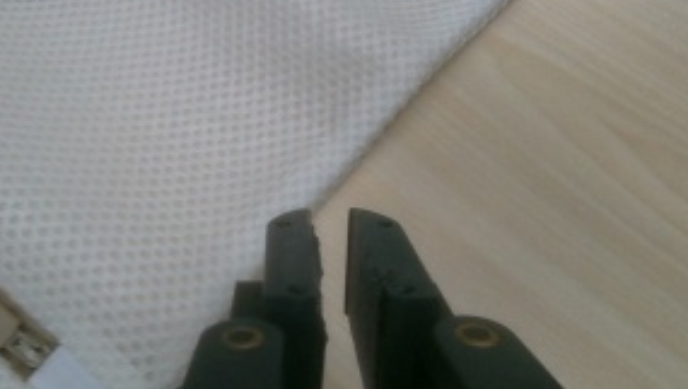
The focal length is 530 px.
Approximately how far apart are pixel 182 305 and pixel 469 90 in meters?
0.114

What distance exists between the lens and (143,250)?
142mm

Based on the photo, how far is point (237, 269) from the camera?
144 millimetres

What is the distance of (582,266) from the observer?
16.2 centimetres

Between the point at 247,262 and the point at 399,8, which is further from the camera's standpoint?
the point at 399,8

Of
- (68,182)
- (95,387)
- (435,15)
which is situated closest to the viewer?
(95,387)

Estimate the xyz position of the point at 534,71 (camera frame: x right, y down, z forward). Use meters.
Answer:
(0.063, -0.041, 0.185)

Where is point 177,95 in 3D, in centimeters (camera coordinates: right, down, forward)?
(-5.4, -3.2, 16.5)

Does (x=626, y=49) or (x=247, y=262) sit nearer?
(x=247, y=262)

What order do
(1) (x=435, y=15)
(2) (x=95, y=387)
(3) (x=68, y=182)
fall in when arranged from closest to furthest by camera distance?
(2) (x=95, y=387), (3) (x=68, y=182), (1) (x=435, y=15)

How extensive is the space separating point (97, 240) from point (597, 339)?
14.4cm

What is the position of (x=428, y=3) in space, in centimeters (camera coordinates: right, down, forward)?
(2.8, -6.5, 18.8)

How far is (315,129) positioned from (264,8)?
0.157 ft

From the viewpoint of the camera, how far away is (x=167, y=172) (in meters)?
0.154

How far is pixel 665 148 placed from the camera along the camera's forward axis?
179 mm

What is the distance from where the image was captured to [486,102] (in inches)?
7.05

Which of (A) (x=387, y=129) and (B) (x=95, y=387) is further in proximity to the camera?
(A) (x=387, y=129)

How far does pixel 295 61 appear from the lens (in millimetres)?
172

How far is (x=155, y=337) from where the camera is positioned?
0.436 feet

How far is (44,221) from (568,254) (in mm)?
154

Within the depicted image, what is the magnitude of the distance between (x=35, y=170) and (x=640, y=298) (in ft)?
0.599

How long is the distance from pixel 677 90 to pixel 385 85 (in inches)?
3.86

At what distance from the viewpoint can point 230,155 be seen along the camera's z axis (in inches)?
6.26
